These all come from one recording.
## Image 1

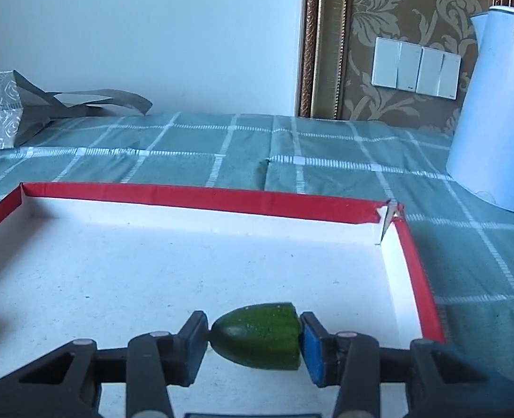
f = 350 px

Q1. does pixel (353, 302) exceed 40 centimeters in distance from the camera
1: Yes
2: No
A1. 2

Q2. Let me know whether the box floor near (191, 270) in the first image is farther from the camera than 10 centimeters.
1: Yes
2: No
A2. 1

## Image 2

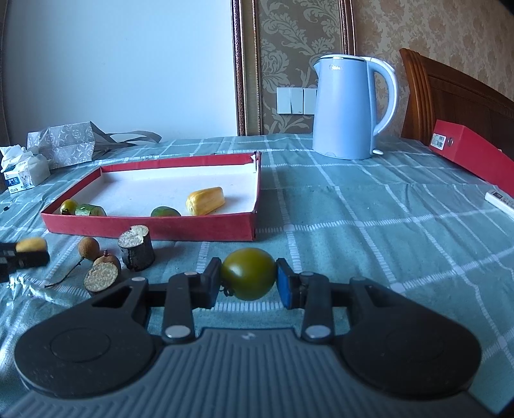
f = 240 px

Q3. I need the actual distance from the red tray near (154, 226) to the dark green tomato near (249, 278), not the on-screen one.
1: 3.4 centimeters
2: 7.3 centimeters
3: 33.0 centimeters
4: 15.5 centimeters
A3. 4

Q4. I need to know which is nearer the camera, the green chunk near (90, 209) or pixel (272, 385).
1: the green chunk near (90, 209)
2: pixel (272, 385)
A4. 2

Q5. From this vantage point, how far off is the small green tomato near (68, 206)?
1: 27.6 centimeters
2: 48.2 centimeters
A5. 1

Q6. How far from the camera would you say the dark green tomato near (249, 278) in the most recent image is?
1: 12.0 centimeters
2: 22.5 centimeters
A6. 1

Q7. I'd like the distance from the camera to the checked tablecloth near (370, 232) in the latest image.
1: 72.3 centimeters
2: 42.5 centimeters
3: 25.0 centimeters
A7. 3

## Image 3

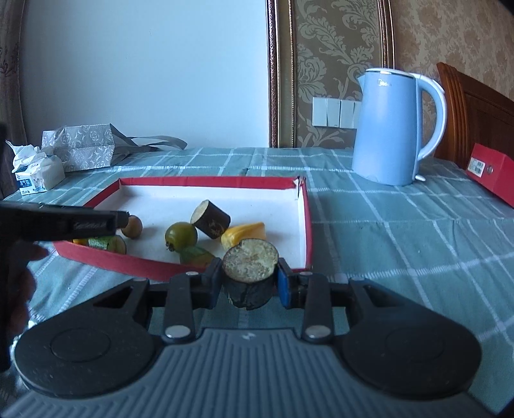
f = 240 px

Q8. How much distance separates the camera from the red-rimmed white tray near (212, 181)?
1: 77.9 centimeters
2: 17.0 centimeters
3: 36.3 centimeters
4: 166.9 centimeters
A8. 3

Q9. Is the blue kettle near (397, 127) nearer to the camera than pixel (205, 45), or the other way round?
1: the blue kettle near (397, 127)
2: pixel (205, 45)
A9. 1

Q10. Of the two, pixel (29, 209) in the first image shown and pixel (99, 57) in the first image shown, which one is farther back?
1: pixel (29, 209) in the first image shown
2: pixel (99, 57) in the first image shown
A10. 2

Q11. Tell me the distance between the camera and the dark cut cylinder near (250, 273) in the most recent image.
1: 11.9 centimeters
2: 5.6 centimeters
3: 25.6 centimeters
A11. 1

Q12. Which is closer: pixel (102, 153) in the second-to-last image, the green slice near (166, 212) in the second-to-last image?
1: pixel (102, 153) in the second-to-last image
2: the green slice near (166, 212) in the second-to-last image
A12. 2

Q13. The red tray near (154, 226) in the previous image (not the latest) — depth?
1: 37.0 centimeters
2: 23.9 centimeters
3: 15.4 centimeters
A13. 2

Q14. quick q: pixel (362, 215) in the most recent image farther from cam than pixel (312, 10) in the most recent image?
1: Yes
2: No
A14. 2

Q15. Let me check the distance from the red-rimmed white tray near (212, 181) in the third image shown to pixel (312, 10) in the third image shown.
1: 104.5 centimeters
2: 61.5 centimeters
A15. 2

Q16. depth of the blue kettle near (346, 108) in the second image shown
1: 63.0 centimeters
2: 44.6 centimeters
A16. 2

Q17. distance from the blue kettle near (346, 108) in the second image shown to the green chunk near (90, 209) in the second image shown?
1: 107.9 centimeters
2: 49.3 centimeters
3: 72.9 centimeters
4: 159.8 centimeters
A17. 2

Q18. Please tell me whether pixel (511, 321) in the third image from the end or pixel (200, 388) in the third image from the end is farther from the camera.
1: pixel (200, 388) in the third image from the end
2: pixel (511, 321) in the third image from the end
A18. 2

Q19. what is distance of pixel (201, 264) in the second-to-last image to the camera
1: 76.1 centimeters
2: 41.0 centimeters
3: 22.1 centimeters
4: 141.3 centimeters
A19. 3

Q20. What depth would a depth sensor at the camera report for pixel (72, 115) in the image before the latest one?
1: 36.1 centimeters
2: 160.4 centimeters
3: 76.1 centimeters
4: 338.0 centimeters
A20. 3

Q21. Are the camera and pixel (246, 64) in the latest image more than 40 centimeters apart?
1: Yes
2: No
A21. 1

